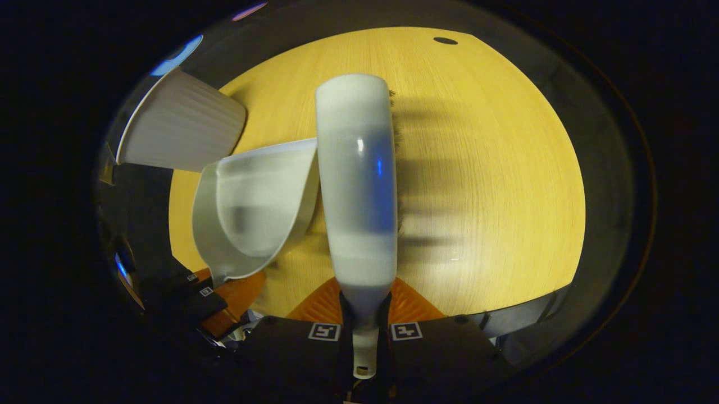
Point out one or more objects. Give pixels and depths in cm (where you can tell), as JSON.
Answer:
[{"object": "dustpan", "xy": [253, 207], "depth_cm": 20.4}, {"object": "small white broom", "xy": [356, 185], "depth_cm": 8.0}, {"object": "bin", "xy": [180, 131]}]

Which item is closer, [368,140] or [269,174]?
[368,140]

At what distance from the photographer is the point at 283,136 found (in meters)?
0.212

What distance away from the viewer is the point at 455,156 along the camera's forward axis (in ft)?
0.537

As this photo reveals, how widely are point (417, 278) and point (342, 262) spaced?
0.387 feet

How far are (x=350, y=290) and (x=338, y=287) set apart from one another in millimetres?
21

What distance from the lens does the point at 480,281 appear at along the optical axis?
15.4 cm

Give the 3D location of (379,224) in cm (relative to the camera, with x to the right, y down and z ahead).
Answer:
(0.9, 1.0, 8.6)

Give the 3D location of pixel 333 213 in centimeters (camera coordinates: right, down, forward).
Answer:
(-1.3, 0.4, 8.8)

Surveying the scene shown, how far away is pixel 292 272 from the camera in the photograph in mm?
204

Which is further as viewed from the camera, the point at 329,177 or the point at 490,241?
the point at 490,241

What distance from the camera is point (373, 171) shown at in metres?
0.080

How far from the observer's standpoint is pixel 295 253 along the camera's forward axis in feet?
0.663

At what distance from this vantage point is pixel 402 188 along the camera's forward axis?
17.6 centimetres

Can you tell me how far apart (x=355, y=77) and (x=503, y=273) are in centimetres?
24.9

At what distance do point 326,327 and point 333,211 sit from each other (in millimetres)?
66

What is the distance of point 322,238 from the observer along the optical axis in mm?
193
